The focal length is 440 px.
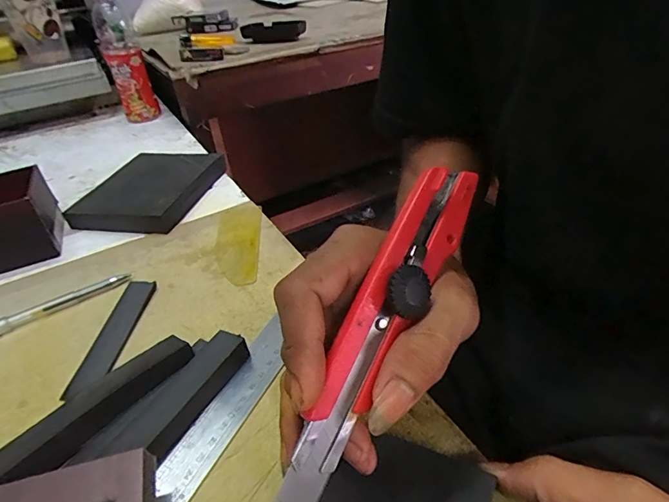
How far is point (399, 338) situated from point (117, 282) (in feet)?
0.943

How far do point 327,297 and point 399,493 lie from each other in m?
0.093

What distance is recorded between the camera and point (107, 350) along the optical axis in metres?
0.306

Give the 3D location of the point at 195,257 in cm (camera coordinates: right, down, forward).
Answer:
(-12.5, 0.6, 39.5)

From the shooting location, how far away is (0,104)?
0.781m

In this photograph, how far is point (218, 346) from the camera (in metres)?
0.278

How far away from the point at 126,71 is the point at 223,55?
185 mm

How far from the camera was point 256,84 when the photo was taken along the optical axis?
70.0cm

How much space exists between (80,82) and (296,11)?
0.553m

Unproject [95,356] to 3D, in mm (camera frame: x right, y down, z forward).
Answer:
(-165, 73, 303)

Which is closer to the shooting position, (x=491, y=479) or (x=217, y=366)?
(x=491, y=479)

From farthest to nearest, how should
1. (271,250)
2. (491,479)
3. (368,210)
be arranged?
(368,210)
(271,250)
(491,479)

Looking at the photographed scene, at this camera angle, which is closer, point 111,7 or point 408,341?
point 408,341

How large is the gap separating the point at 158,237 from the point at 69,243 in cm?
9.9

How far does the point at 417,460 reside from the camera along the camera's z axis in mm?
200

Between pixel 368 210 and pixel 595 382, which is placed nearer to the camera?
pixel 595 382

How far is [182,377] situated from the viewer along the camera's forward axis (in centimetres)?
26.5

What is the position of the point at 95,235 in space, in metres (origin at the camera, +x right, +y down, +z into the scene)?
(-0.248, -0.016, 0.456)

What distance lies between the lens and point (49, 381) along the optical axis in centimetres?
29.5

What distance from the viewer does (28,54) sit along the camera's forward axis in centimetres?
81.0

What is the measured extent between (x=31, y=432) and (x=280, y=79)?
0.610 meters

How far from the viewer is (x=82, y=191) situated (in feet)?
1.835

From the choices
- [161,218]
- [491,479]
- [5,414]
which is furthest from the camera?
[161,218]
